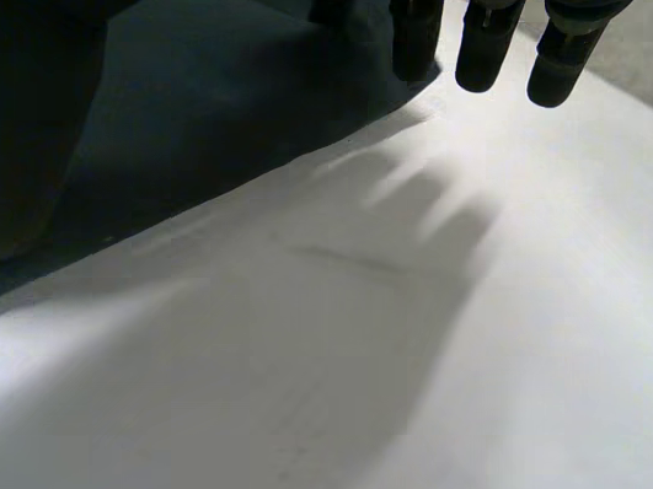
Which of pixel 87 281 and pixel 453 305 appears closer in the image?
pixel 87 281

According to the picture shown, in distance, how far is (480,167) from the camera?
0.242 meters

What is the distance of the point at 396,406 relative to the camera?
0.124 meters

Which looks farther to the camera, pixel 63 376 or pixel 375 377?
pixel 375 377

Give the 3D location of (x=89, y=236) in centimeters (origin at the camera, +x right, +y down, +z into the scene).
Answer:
(-6.5, -0.2, 13.1)

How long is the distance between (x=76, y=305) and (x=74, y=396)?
24mm

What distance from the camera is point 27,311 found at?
10.9 cm

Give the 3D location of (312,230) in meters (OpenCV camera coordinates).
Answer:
(-0.005, -0.005, 0.163)

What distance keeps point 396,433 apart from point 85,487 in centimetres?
6.9

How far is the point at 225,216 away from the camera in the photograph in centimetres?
15.3

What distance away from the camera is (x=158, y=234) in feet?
0.458

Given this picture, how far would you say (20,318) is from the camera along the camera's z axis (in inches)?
4.21

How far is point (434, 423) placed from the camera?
0.410ft

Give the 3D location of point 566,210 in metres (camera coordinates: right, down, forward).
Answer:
(0.120, -0.017, 0.242)

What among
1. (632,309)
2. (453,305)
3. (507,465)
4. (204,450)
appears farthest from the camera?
(632,309)

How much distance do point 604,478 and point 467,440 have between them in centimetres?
4.2

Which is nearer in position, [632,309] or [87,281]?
[87,281]

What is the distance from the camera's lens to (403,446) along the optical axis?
0.384ft

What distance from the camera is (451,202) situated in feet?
0.684

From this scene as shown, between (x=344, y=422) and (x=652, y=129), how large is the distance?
1.508 ft

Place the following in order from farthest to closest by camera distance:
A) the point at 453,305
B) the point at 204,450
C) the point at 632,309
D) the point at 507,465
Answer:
the point at 632,309 > the point at 453,305 > the point at 507,465 > the point at 204,450

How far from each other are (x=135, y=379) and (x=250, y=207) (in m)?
0.071

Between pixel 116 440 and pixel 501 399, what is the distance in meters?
0.102
